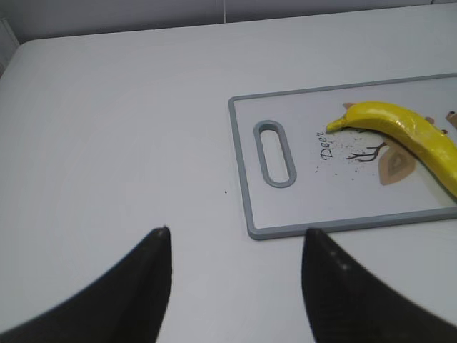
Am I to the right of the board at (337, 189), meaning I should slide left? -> No.
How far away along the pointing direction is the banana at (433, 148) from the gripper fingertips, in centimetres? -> 28 centimetres.
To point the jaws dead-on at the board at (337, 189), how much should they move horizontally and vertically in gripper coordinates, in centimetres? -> Right: 12 centimetres, down: 10 centimetres.
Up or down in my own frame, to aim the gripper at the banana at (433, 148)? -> Down.
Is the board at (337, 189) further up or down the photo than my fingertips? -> Up.
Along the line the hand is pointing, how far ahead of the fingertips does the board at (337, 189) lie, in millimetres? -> 263 millimetres.
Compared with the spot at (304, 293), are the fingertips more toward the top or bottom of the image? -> Top.
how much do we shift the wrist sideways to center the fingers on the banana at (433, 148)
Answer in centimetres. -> Right: 22 centimetres.
